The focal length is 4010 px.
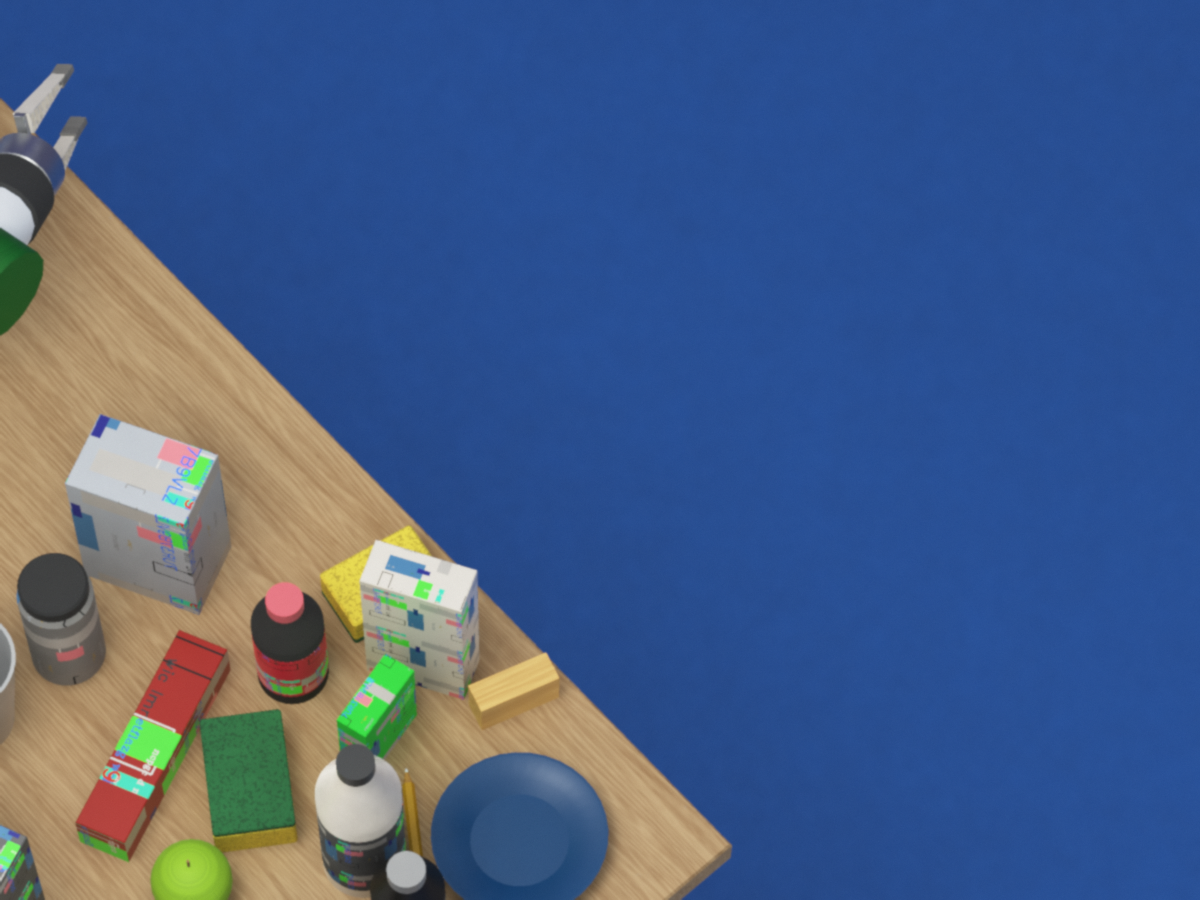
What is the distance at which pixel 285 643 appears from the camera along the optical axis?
318.8 centimetres

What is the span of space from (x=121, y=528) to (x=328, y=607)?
200mm

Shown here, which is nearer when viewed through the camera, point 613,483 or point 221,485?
point 221,485

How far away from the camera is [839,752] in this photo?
13.606 feet

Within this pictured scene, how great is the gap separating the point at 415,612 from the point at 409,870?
21.5 cm

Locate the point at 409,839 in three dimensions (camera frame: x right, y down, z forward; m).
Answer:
(-0.153, 0.313, 3.216)

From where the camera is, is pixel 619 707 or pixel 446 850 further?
pixel 619 707

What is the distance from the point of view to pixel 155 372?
3.42 m

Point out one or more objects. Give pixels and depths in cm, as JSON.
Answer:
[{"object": "pencil", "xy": [411, 815], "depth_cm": 322.3}, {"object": "box", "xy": [421, 617], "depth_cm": 316.7}]

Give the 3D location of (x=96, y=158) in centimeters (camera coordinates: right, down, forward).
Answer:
(-56.2, -32.5, 447.2)

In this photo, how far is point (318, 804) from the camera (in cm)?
308.7

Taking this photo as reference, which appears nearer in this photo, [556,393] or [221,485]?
[221,485]

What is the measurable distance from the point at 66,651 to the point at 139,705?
73 mm

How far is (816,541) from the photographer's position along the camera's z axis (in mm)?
4261

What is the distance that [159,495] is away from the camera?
3179 millimetres

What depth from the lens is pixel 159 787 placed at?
10.539ft

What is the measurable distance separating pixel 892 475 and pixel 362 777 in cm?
137.4

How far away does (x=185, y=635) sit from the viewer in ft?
10.69
